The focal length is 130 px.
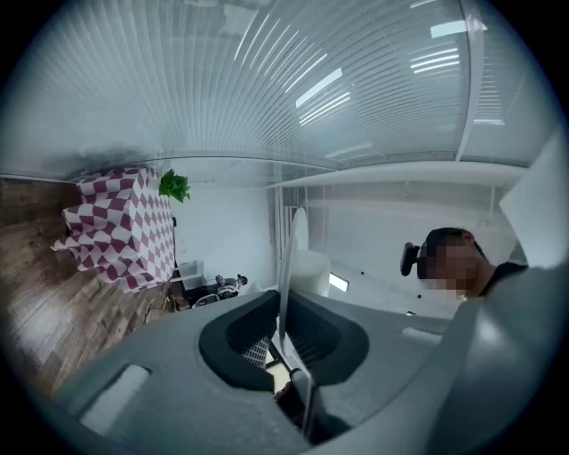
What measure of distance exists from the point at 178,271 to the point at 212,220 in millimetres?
1482

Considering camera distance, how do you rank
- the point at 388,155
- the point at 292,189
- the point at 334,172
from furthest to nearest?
the point at 292,189
the point at 334,172
the point at 388,155

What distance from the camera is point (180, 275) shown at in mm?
2637

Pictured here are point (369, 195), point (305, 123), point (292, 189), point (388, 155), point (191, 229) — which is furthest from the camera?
point (292, 189)

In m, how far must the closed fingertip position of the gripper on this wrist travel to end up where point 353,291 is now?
3.301

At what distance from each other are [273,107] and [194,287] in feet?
12.763

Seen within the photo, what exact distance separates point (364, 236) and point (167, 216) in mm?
2910

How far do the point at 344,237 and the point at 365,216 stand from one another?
67.7cm

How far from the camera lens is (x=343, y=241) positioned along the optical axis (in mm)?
2750

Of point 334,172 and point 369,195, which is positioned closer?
point 334,172

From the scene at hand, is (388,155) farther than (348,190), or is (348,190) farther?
(348,190)

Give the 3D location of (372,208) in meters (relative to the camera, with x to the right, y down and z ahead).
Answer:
(1.559, -0.317, 2.115)

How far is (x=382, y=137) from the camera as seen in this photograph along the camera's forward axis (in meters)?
0.583

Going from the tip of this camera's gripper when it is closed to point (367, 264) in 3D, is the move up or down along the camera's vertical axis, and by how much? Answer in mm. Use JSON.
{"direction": "down", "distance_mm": 693}

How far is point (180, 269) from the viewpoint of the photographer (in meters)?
2.628

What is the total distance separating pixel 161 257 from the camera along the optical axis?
2.367ft

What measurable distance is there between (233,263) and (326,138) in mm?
3472

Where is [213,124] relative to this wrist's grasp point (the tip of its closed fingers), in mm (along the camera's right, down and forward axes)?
(-331, -523, 380)

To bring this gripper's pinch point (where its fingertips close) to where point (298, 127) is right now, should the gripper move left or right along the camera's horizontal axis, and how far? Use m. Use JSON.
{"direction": "right", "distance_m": 0.065}

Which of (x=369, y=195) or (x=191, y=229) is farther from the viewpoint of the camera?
(x=191, y=229)

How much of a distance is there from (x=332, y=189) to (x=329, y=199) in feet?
0.754

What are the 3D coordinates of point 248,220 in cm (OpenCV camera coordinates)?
(-93.3, -14.4, 345.4)

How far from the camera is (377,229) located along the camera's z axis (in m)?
2.091

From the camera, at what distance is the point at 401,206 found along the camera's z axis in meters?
1.690

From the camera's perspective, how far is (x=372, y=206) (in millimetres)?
2112

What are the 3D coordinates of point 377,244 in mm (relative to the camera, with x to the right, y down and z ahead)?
(1684, 336, 2122)

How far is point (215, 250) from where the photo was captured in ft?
10.116
